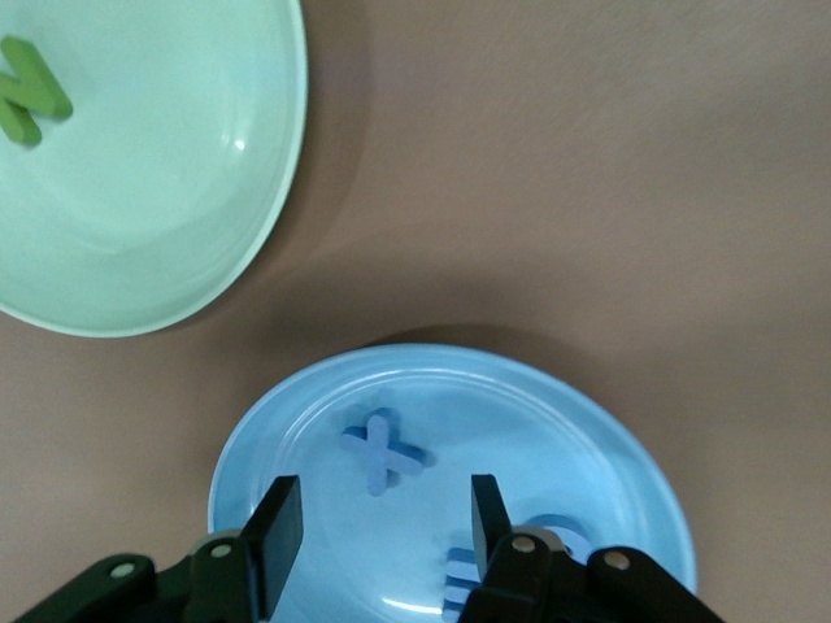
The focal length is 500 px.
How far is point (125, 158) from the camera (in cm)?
20.0
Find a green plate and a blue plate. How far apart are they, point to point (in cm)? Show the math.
Green plate: at (146, 200), depth ~ 20.2 cm
Blue plate: at (481, 412), depth ~ 19.1 cm
Offset across the image ~ 15.8 cm
Depth offset = 20.2 - 19.1 = 1.1 cm
Total distance = sqrt(offset across the image**2 + depth offset**2) = sqrt(15.8**2 + 1.1**2) = 15.8 cm
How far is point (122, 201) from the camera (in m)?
0.20
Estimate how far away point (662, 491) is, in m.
0.17
